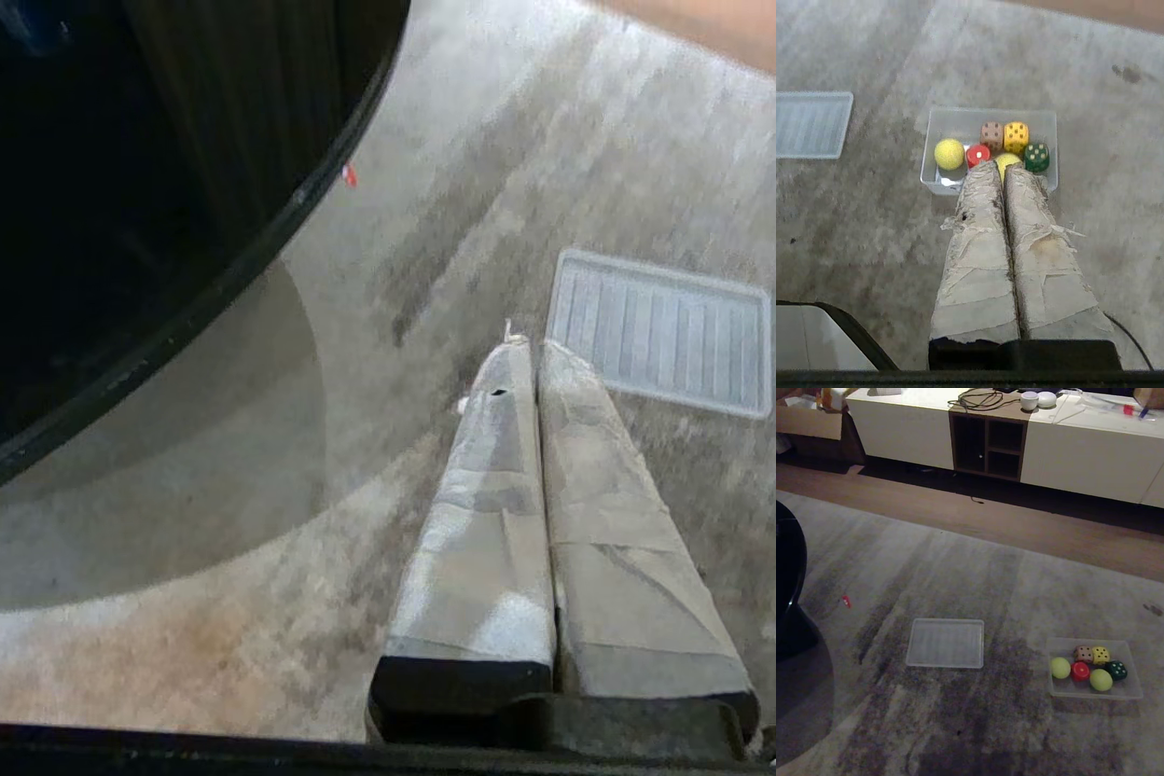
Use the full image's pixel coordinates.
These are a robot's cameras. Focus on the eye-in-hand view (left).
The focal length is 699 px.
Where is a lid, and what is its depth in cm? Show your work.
Position in the image: (659, 333)
Edge pixels: (548, 310), (772, 355)
Size in the image = √((772 − 548)² + (355 − 310)²) = 228 px
Real size ≈ 27.8 cm
Distance from the camera = focal length × real size / size in the image = 699 × 27.8 / 228 = 85.2 cm
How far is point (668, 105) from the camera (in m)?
1.04
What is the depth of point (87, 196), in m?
0.34
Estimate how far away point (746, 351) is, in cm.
84.5
